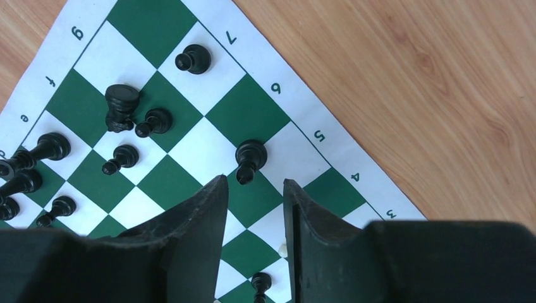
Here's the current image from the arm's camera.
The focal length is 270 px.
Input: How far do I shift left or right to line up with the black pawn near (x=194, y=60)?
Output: Roughly 0.031 m to the left.
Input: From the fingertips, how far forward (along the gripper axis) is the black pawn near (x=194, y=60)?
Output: Close to 0.044 m.
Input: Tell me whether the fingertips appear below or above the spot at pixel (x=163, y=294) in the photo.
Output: The fingertips appear above the spot at pixel (x=163, y=294) in the photo.
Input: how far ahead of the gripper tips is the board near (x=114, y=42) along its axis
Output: 0.061 m in the pointing direction.
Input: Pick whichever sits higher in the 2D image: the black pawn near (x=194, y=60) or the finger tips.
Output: The black pawn near (x=194, y=60) is higher in the 2D image.
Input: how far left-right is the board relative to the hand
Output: Around 0.079 m to the left.
